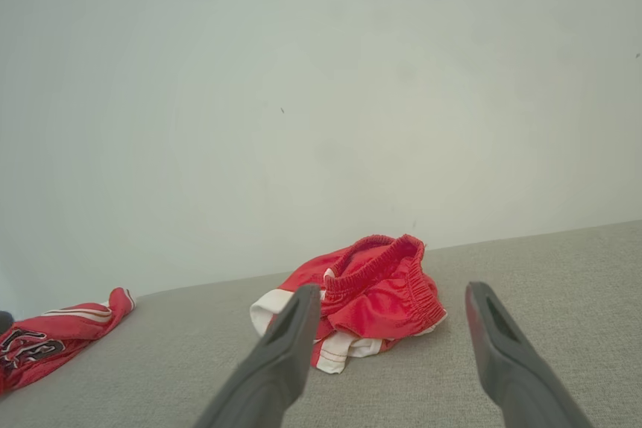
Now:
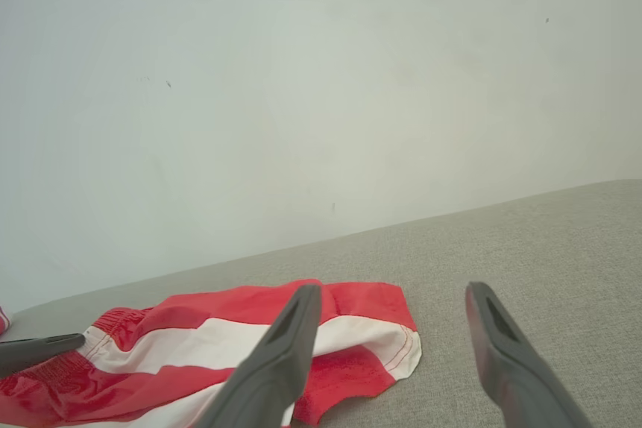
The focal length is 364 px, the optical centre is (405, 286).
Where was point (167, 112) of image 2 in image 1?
[280, 134]
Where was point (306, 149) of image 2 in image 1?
[397, 171]
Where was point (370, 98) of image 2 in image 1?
[460, 127]
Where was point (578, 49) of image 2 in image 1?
out of view
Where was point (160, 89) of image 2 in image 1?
[277, 114]
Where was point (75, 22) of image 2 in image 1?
[214, 55]
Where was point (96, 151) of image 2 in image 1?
[217, 165]
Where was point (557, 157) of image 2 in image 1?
[641, 187]
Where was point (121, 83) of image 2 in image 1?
[245, 107]
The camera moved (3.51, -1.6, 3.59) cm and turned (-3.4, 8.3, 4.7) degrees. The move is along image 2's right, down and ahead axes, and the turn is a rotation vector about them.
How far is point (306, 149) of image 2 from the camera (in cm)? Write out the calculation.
Match in image 1: (397, 171)
Lens distortion: small
Without the rotation = (397, 171) rotated by (3.4, -8.3, -4.7) degrees = (332, 148)
Disparity in x = 332 - 306 = 26 px
Pixels from centre = 332 - 405 = -73 px
Depth = (focal length * move right - pixels from centre * move ahead) / disparity = (364 * 3.51 - (-73) * 3.59) / 26 = (1277.64 - (-262.07)) / 26 = 1539.71 / 26 = 59.2 cm
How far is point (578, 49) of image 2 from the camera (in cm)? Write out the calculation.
Match in image 1: out of view, so can't triangulate
Depth ~ 52.0 cm
